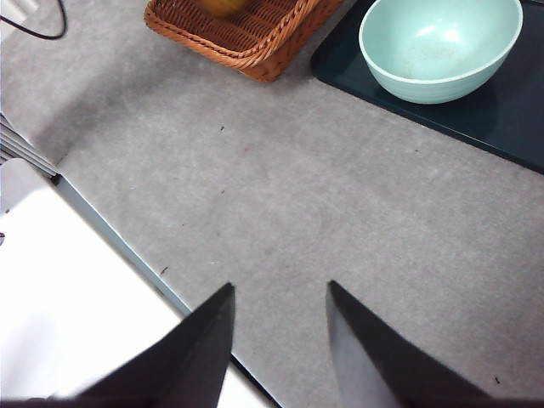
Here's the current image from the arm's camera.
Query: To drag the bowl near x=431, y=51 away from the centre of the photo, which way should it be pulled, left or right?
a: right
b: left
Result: a: right
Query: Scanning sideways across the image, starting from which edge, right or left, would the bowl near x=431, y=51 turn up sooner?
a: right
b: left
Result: a: right
